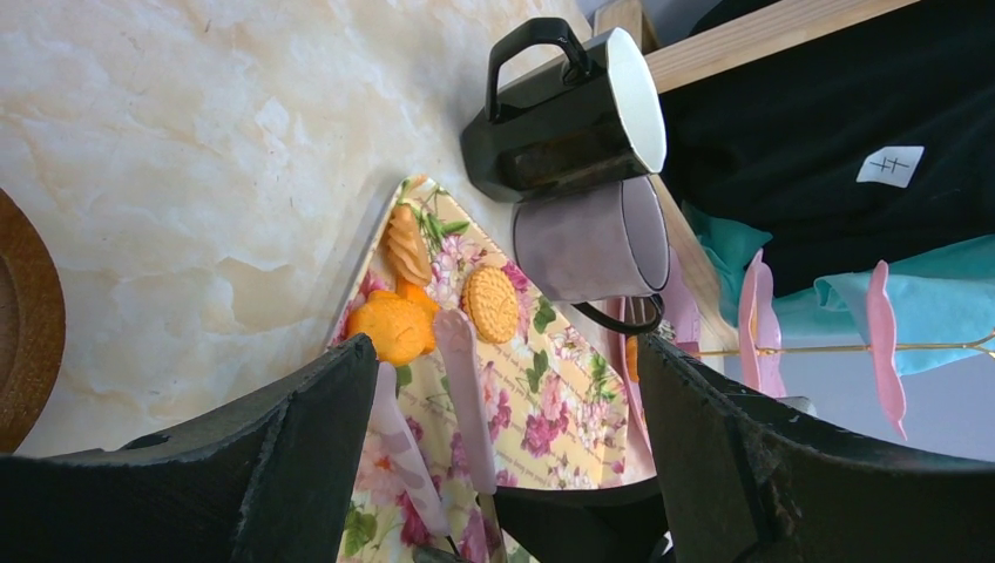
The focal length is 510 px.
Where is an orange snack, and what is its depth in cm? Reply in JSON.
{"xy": [405, 243], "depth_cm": 25.3}
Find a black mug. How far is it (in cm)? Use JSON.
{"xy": [564, 135], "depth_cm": 27.9}
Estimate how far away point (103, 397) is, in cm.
15.5
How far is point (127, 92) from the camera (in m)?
0.174
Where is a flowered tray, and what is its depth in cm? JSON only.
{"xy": [554, 395], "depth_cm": 36.9}
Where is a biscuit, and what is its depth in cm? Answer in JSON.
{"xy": [488, 296], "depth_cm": 30.8}
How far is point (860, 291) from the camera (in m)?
0.492
